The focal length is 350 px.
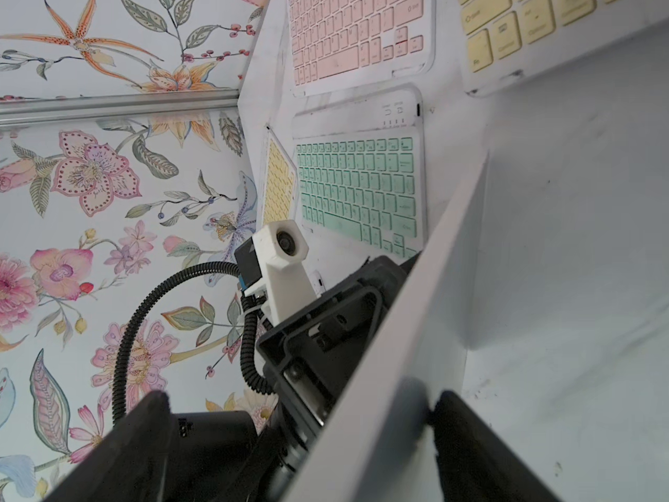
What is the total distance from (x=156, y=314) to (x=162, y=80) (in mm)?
429

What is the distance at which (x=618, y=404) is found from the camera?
0.674 feet

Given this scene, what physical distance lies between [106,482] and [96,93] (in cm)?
75.9

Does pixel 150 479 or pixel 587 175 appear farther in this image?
pixel 587 175

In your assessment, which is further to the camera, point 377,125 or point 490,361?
point 377,125

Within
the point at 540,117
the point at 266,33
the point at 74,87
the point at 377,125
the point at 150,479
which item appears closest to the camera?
the point at 150,479

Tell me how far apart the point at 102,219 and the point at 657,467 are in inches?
29.84

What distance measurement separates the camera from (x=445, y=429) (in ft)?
0.314

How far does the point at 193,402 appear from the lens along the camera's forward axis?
67.7 centimetres

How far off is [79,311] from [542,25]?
73.8cm

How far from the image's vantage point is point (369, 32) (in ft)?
0.982

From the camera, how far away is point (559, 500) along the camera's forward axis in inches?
2.73

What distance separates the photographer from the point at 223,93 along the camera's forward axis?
73.0 centimetres

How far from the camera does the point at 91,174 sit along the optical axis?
24.78 inches

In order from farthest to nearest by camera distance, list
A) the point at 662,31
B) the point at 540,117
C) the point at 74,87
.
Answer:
the point at 74,87, the point at 540,117, the point at 662,31

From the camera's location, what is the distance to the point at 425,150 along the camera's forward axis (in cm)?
28.0

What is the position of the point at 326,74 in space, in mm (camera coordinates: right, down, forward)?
(-10, -183, 372)

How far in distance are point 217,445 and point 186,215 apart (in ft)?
1.902

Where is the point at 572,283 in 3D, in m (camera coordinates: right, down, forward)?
(0.128, 0.015, 0.209)

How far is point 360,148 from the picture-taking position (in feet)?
1.146

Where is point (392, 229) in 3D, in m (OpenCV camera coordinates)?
(0.052, -0.021, 0.335)
